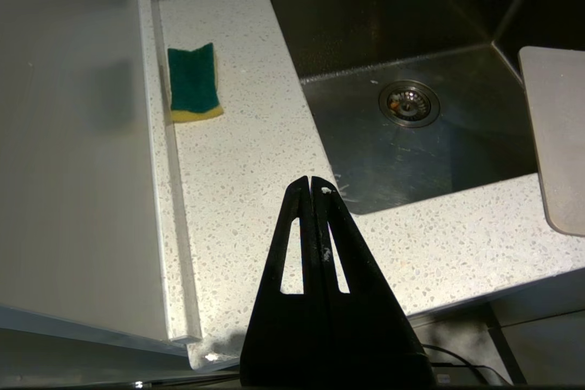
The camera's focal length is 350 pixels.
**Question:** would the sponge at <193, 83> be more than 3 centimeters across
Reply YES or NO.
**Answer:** YES

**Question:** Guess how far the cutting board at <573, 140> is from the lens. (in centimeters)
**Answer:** 39.7 centimeters

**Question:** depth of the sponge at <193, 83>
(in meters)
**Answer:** 0.399 meters

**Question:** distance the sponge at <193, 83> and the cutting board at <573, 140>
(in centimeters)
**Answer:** 43.9 centimeters

